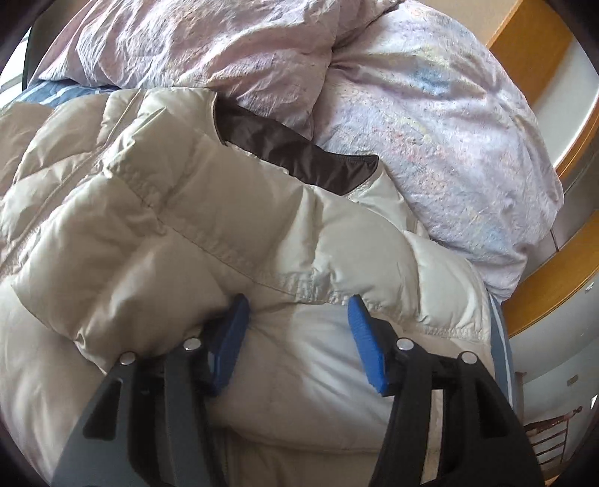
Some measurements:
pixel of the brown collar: [300, 153]
